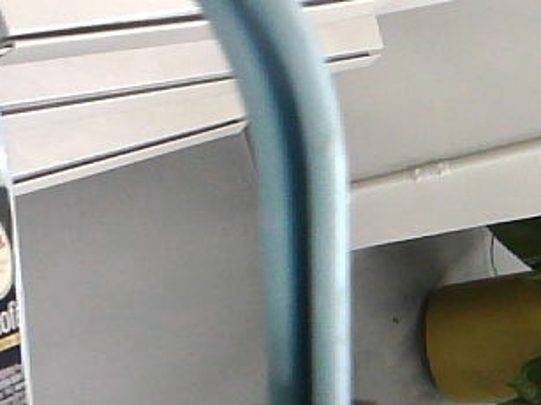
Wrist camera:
- closest to cam between the point at (284,152) and the point at (485,367)?
= point at (284,152)
- Need depth of the looped handle at (296,212) from the camera. Use metres. No need to be exact. Number only.
= 0.1
- Quick one: depth of the point at (392,76) in metres? No need to be exact. Number only.
= 1.3
- The point at (88,256): less than 0.65 metres from camera?
= no
- Next, the distance between the point at (485,367) and the point at (44,178). Use metres. No need to be exact. Number only.
= 1.0
- Figure out whether the point at (229,402) or the point at (44,178) is nearer the camera.
= point at (44,178)
